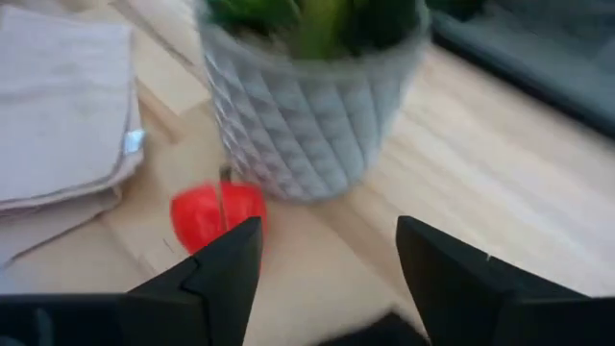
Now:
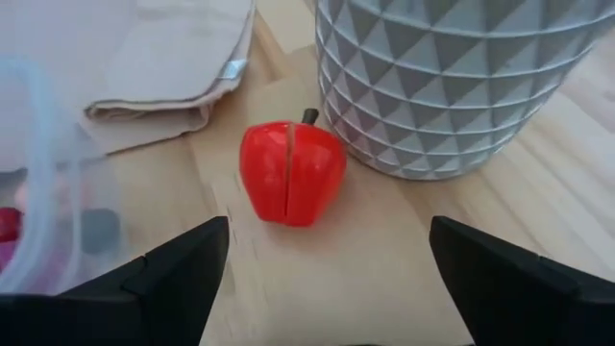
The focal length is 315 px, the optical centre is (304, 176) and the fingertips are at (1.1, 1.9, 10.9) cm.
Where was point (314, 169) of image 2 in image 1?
[242, 216]
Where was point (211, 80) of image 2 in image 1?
[115, 156]
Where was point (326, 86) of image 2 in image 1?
[234, 145]
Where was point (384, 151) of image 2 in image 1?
[293, 187]
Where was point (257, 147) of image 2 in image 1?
[188, 212]
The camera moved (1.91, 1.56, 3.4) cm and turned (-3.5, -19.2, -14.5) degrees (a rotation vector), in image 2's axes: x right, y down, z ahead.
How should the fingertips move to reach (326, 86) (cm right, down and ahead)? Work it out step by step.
Same point in image 1: (234, 145)
Lens distortion: small
Corrected for the turn = (234, 145) rotated by (3.5, 19.2, 14.5) degrees = (352, 123)
Parallax in y = 123 - 86 = 37 px
Pixels from centre = 123 - 176 = -53 px
Depth = (focal length * move down - pixels from centre * move ahead) / parallax = (315 * 1.56 - (-53) * 3.4) / 37 = (491.4 - (-180.2)) / 37 = 671.6 / 37 = 18.2 cm
Right of the camera = (x - centre x) * depth / focal length = (326 - 304) * 18.2 / 315 = 1.3 cm
Down from the camera = (y - centre y) * depth / focal length = (86 - 176) * 18.2 / 315 = -5.2 cm
Offset = (right, down, depth) - fingertips = (1.3, -5.2, 18.2) - (1.1, 1.9, 10.9) = (0.2, -7.1, 7.3) cm
Would closing now pinch that exact spot? no
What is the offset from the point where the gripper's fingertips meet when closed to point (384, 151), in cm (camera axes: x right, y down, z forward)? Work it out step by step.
Same point in image 1: (293, 187)
Lens distortion: small
Corrected for the turn = (293, 187) rotated by (3.5, 19.2, 14.5) degrees = (400, 178)
Parallax in y = 178 - 151 = 27 px
Pixels from centre = 178 - 176 = 2 px
Depth = (focal length * move down - pixels from centre * move ahead) / parallax = (315 * 1.56 - 2 * 3.4) / 27 = (491.4 - 6.8) / 27 = 484.6 / 27 = 17.9 cm
Right of the camera = (x - centre x) * depth / focal length = (384 - 304) * 17.9 / 315 = 4.5 cm
Down from the camera = (y - centre y) * depth / focal length = (151 - 176) * 17.9 / 315 = -1.4 cm
Offset = (right, down, depth) - fingertips = (4.5, -1.4, 17.9) - (1.1, 1.9, 10.9) = (3.4, -3.3, 7.0) cm
Would closing now pinch that exact spot? no
